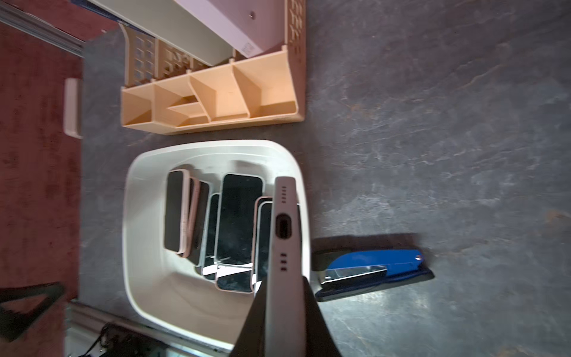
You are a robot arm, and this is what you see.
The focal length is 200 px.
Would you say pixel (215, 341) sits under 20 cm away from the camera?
No
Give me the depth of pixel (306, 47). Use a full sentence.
The estimated depth of pixel (306, 47) from the camera is 34.4 cm.
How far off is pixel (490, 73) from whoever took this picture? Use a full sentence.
The camera depth at pixel (490, 73) is 25.3 cm.
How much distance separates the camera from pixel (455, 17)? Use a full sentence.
Pixel (455, 17) has a depth from the camera of 26.8 cm.
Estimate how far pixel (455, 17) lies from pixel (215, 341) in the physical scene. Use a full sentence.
The vector from pixel (215, 341) to pixel (455, 17) has a length of 54.3 cm.
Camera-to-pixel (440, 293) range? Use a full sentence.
The camera sees pixel (440, 293) at a depth of 26.7 cm.
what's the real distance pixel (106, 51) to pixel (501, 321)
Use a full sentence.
In the real scene, pixel (106, 51) and pixel (501, 321) are separated by 95.9 cm, point to point.
